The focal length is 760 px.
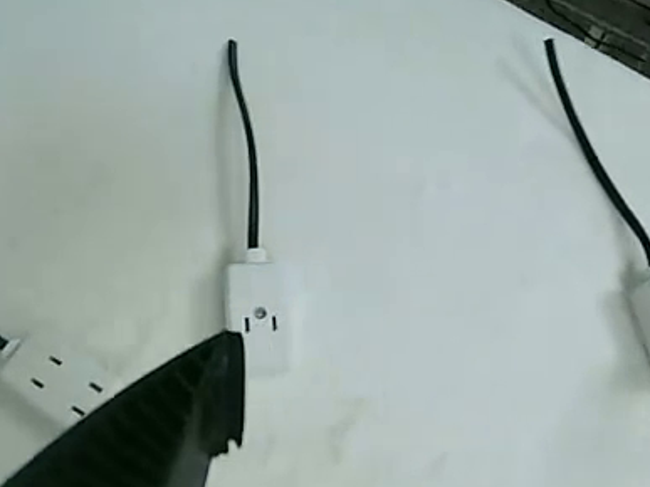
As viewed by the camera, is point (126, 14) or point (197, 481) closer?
point (197, 481)

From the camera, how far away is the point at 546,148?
409 mm

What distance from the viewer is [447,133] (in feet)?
1.338

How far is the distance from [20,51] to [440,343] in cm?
26.7

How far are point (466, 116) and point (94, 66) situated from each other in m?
0.200

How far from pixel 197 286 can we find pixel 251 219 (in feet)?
0.136

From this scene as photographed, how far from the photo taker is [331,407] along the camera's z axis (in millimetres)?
342

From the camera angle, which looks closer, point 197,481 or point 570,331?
point 197,481

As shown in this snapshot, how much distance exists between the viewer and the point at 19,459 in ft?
1.048

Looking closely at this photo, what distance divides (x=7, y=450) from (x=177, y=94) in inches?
7.69

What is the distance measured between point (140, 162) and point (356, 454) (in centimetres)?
17.9

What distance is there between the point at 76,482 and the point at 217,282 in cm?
26.5

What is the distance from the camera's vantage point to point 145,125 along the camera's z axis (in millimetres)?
390

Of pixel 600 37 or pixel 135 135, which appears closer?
pixel 135 135

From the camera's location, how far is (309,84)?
412mm

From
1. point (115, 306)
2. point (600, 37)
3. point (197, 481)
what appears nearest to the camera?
point (197, 481)

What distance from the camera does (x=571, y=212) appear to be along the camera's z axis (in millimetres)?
395

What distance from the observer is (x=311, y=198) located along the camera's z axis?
38.5 cm

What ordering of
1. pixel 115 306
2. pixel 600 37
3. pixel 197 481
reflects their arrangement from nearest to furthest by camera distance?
pixel 197 481 → pixel 115 306 → pixel 600 37

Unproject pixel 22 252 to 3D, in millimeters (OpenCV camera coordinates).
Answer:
(-144, 4, 355)

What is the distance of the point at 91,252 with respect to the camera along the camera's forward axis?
14.13 inches

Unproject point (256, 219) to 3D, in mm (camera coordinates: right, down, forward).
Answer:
(-33, -12, 366)

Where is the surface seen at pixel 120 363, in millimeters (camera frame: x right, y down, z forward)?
(-93, 55, 339)
